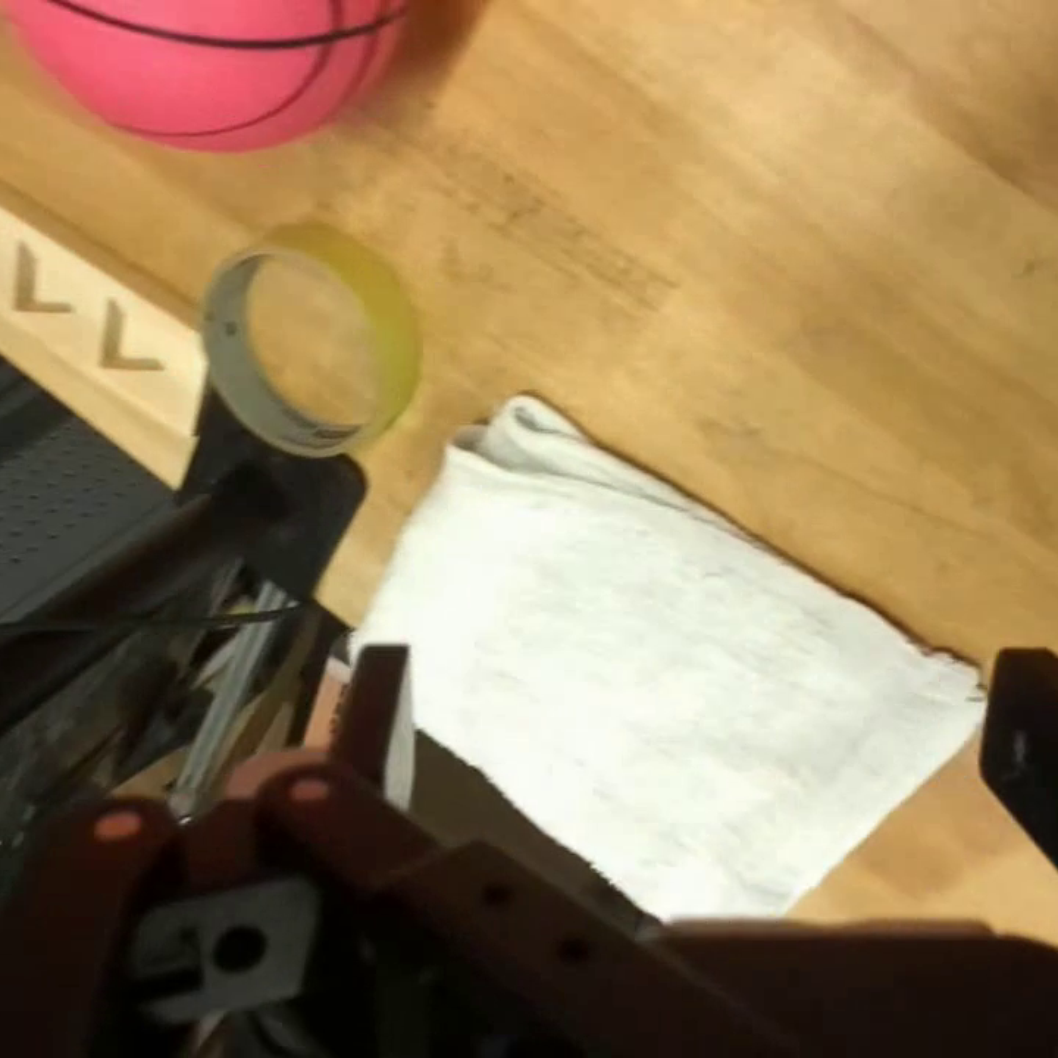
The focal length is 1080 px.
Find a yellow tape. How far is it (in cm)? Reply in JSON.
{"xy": [393, 334], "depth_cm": 38.4}
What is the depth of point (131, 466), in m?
1.246
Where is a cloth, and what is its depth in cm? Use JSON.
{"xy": [669, 617], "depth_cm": 39.6}
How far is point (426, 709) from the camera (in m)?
0.475
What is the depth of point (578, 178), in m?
0.341
